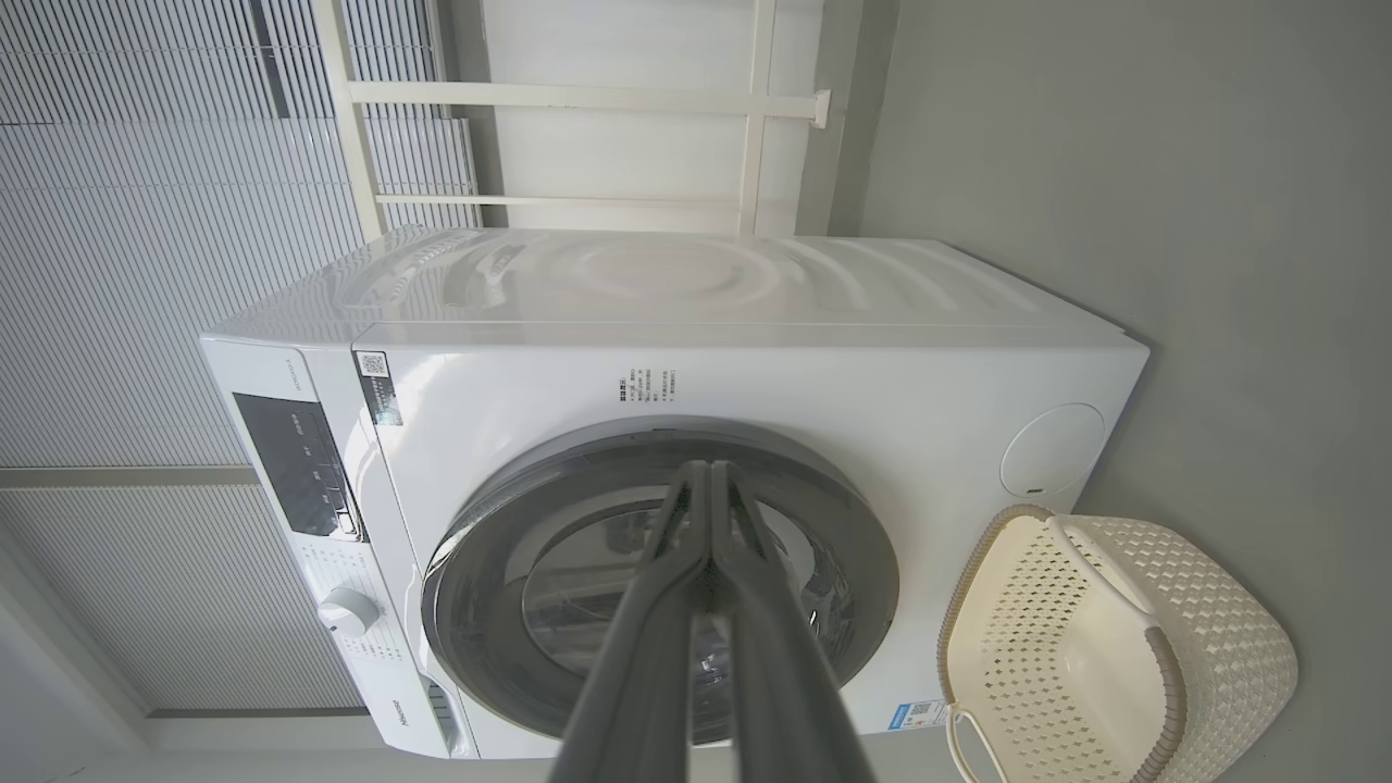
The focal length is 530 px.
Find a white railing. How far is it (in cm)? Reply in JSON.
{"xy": [756, 104], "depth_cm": 101.7}
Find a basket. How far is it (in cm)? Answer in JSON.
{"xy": [1118, 659], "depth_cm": 51.1}
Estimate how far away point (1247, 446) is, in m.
0.385
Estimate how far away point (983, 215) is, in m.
0.711
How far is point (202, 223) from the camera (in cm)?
108.3
